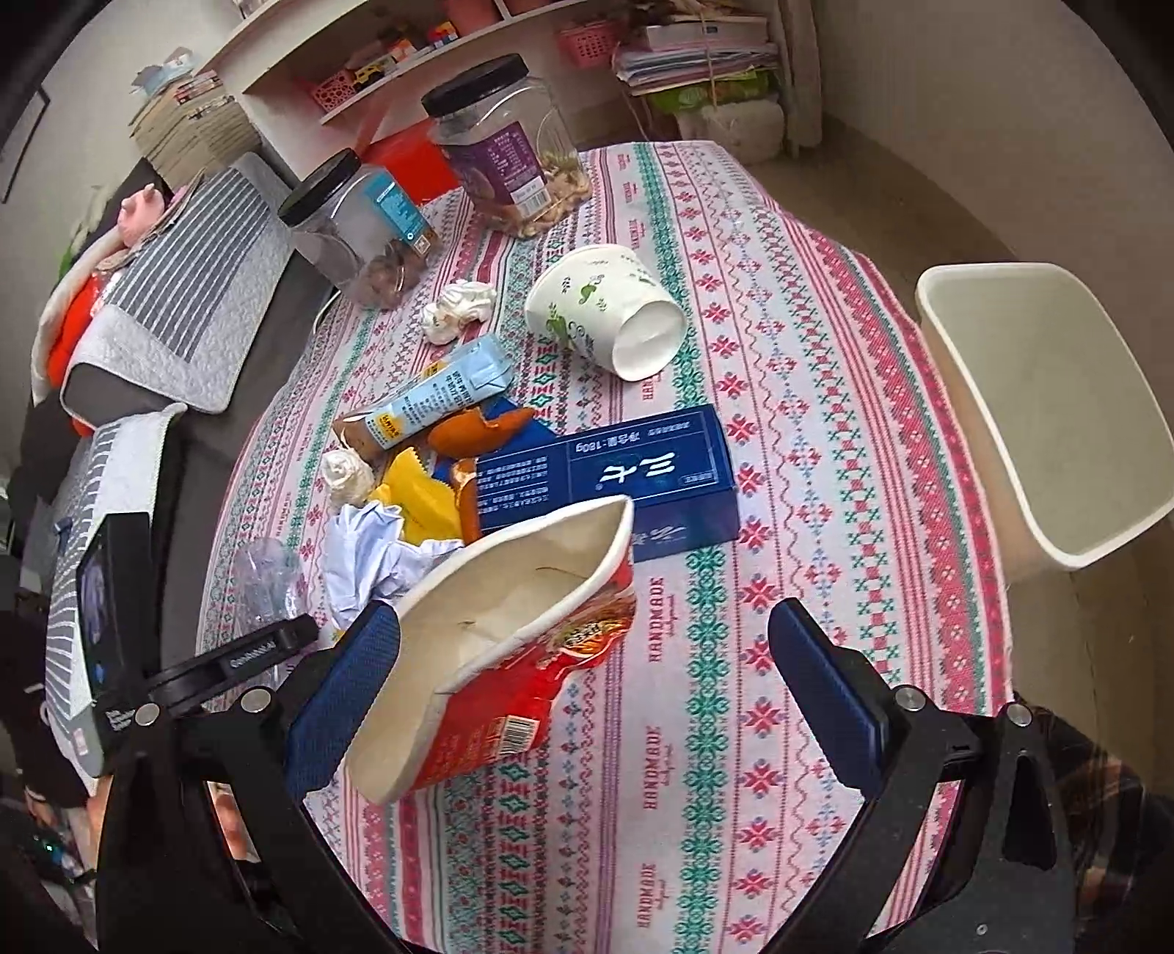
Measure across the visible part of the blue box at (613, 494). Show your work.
True size ≈ 10.6 cm
Edge pixels: (480, 523), (732, 470)
Size in pixels = √((732 − 480)² + (523 − 470)²) = 258 px
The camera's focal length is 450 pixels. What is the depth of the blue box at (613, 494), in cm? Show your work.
Distance = focal length × true size / size in pixels = 450 × 10.6 / 258 = 18.5 cm
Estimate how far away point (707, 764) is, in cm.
16.6
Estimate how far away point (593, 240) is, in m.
0.34
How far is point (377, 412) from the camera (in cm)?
25.9
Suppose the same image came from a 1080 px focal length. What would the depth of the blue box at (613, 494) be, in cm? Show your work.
Distance = focal length × true size / size in pixels = 1080 × 10.6 / 258 = 44.4 cm
